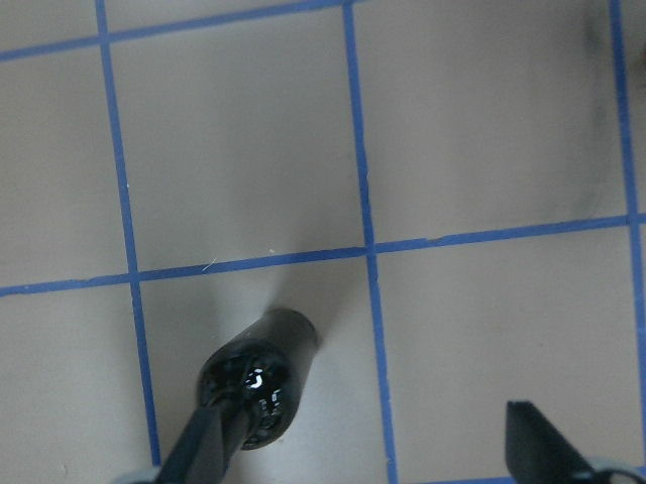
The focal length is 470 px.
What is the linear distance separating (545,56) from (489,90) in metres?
0.06

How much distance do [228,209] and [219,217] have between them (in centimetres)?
1.2

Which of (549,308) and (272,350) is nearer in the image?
(272,350)

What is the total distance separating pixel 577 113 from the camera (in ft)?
1.41

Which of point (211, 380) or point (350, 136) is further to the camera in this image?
point (350, 136)

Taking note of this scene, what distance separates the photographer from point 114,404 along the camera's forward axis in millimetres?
483

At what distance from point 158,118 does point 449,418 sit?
1.351 feet

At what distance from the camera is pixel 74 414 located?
0.49m

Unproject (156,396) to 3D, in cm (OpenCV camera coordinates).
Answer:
(-17.7, 16.2, 47.9)

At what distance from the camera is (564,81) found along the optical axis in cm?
42.9

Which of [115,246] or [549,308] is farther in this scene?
[115,246]

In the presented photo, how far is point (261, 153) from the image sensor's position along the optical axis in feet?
1.50

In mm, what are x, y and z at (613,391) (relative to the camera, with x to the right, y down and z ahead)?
(269, 145, 440)

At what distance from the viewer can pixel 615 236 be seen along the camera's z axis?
0.43 metres

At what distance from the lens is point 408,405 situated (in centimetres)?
45.7

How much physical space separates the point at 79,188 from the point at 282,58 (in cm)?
24.3

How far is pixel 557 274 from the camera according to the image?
1.439 ft

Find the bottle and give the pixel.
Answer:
(257, 387)
